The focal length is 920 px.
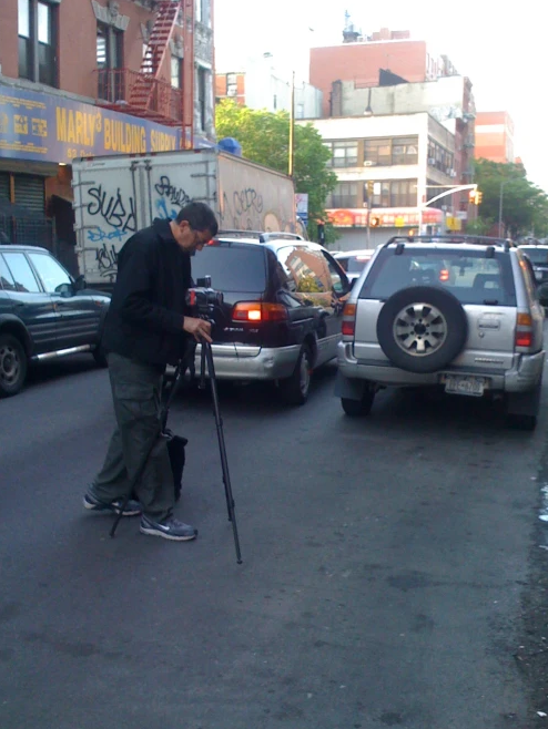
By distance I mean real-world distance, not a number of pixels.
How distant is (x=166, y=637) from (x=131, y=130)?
20159mm

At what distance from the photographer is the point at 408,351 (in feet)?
27.1

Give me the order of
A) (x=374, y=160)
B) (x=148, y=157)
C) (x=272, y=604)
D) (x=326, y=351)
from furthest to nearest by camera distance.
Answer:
(x=374, y=160)
(x=148, y=157)
(x=326, y=351)
(x=272, y=604)

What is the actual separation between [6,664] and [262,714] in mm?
1173

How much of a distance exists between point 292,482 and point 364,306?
2.40 m

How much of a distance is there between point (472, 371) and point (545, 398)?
10.4ft

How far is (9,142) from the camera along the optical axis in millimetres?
18260

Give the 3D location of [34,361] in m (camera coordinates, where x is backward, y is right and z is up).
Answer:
(-11.19, -2.93, 0.03)

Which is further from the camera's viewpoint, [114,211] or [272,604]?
[114,211]

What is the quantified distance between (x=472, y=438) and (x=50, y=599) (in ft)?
16.3

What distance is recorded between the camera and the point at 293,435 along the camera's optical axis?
856 centimetres

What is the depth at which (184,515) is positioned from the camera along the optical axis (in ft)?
20.0

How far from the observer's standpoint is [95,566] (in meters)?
5.15

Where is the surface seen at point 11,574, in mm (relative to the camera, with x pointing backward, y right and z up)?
(-5021, -1440, -1154)

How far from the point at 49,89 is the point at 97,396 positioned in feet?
42.0

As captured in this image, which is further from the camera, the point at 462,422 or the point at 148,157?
the point at 148,157

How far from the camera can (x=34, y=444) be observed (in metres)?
8.05

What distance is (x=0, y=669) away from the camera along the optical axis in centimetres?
391

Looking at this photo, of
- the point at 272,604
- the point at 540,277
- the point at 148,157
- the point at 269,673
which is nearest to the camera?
the point at 269,673

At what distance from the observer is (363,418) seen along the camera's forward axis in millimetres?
9377

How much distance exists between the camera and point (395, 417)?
946 cm

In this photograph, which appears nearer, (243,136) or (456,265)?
(456,265)

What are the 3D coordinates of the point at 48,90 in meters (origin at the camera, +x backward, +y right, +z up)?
(-20.97, -5.19, 6.31)
